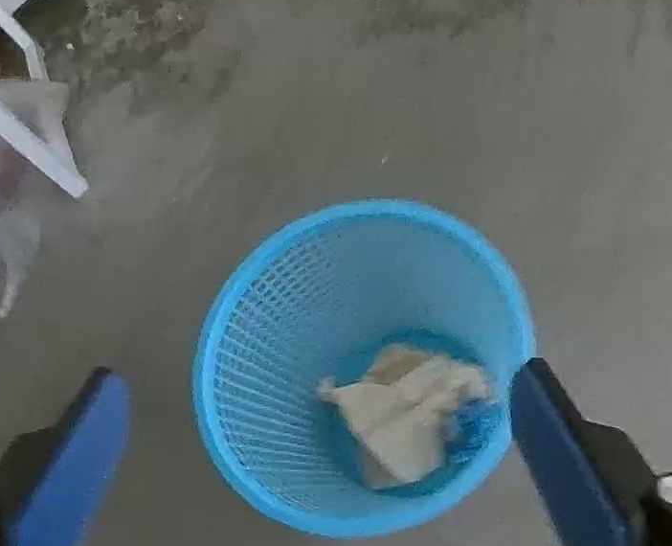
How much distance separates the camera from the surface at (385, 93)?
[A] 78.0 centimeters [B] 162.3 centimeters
[A]
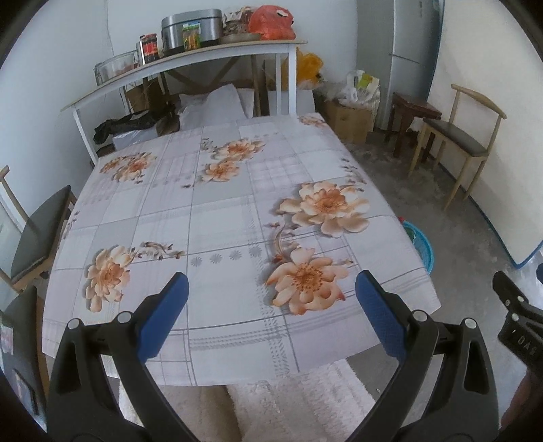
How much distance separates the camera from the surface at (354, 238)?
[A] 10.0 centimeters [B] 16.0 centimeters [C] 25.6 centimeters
[C]
